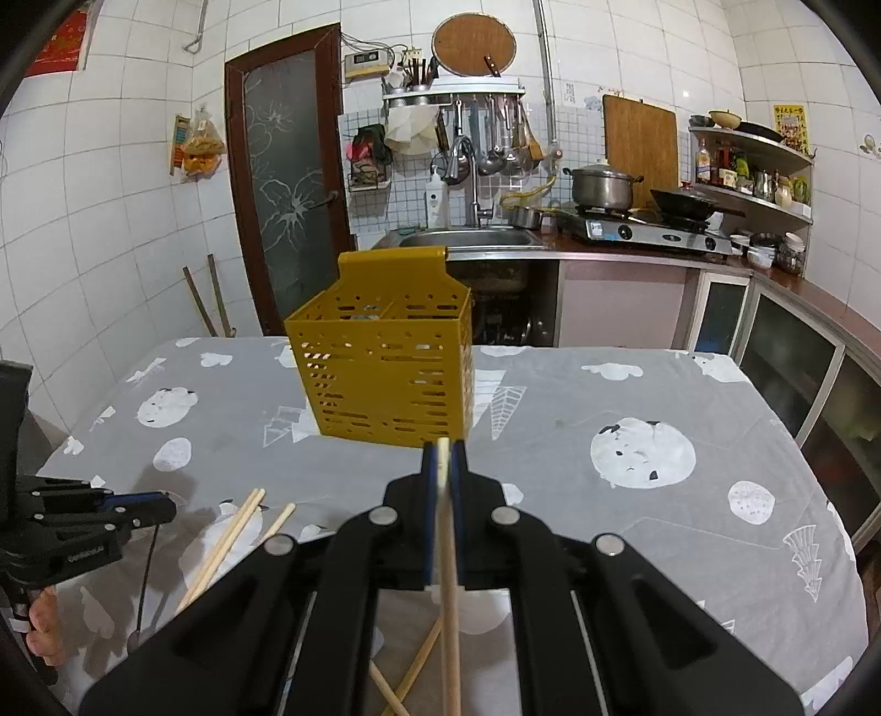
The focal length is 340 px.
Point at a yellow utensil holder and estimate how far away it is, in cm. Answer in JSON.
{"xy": [380, 344], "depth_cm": 26.1}
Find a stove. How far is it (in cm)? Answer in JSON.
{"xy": [647, 229], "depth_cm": 94.8}
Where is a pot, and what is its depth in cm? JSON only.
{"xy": [598, 185], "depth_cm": 99.9}
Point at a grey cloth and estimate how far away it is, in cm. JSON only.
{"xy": [699, 473], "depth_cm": 23.5}
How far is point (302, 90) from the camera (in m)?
1.113
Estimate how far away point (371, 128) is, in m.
1.164
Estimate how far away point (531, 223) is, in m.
1.295
